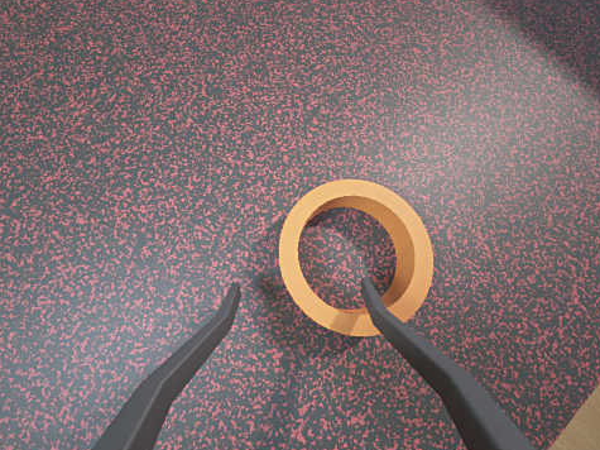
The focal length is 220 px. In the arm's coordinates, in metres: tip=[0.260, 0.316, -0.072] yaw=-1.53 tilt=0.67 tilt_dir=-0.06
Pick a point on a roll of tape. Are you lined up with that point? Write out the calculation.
Roll of tape: pixel (401, 234)
Where the gripper would land if lowered straight down: (297, 286)
Gap right in the image ~ 0.072 m
Gap up in the image ~ 0.033 m
Image right, in the arm's axes = (cos(yaw), sin(yaw)) = (cos(-1.53), sin(-1.53)) = (0.041, -0.999)
Image up, in the arm's axes = (-sin(yaw), cos(yaw)) = (0.999, 0.041)
Move = gap right * image right + gap up * image up = 0.072 * (0.041, -0.999) + 0.033 * (0.999, 0.041) = (0.036, -0.071) m
New position = tip + move = (0.260, 0.316) + (0.036, -0.071) = (0.296, 0.245) m
Distance to move = sqrt(0.036**2 + (-0.071)**2) = 0.080 m
Lined up (within 0.02 m)? 0.080 >= 0.02, so no
